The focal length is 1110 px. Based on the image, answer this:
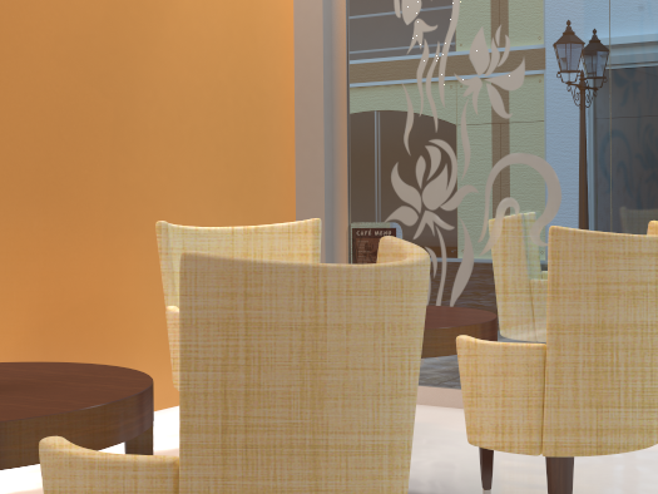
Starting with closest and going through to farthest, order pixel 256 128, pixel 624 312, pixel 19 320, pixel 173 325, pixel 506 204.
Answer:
1. pixel 624 312
2. pixel 173 325
3. pixel 19 320
4. pixel 506 204
5. pixel 256 128

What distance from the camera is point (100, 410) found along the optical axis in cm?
236

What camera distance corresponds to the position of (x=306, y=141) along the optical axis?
20.4 ft

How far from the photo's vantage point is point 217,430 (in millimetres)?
1836

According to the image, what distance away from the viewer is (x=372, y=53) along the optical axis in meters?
6.03

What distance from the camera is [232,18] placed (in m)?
5.81

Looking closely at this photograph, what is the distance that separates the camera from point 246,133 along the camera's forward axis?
592 centimetres

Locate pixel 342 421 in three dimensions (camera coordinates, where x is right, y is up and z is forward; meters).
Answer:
(0.02, -0.30, 1.91)

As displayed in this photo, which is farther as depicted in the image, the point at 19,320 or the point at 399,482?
the point at 19,320

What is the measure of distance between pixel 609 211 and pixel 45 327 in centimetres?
263

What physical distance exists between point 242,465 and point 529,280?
3.87 m

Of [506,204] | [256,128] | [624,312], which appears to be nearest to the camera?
[624,312]

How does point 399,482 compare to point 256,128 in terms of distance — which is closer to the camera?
point 399,482

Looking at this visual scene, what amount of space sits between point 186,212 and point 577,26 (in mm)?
2127

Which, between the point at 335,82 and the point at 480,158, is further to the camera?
the point at 335,82

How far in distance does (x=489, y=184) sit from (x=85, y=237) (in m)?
2.00

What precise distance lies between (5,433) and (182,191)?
3.38m

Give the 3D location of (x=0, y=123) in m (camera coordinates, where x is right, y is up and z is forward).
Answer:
(-1.33, 0.51, 4.68)

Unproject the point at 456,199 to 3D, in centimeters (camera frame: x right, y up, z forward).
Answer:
(67, 25, 577)

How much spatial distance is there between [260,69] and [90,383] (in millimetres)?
3587

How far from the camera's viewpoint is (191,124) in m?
5.58

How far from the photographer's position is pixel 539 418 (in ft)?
10.4

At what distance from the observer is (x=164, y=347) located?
5.46 m
